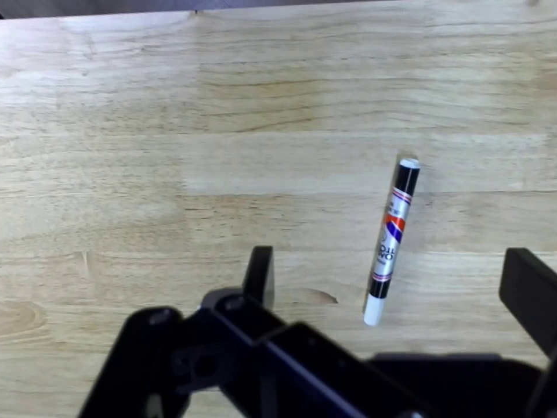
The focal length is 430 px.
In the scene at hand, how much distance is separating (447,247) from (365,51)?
6.60 inches

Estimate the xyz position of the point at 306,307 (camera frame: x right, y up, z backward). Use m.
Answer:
(0.025, -0.088, -0.380)

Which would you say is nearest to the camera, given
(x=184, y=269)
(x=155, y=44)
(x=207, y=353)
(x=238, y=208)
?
(x=207, y=353)

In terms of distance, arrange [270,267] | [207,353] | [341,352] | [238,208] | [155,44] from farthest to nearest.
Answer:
[238,208] > [155,44] > [270,267] > [207,353] > [341,352]

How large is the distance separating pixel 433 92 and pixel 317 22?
0.10 metres

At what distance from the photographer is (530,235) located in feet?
1.07

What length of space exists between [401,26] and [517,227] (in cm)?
18.0

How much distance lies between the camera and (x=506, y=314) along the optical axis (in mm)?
354

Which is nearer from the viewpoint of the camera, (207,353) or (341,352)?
(341,352)

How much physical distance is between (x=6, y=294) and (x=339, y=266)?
1.032 feet

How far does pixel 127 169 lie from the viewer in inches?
14.14

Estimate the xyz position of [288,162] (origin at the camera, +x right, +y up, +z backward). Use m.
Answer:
(0.008, 0.037, -0.337)

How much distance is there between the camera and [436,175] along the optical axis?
322 mm

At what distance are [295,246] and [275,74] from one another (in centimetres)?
14.0

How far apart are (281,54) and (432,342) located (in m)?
0.28

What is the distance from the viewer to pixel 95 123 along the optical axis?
0.35m

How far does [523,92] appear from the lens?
0.29m

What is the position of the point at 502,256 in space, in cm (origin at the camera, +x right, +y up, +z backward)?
(18.4, -3.9, -33.7)

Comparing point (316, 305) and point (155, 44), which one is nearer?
point (155, 44)

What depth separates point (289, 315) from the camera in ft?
1.26

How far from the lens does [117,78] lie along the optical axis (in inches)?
13.18

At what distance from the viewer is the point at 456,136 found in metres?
0.31
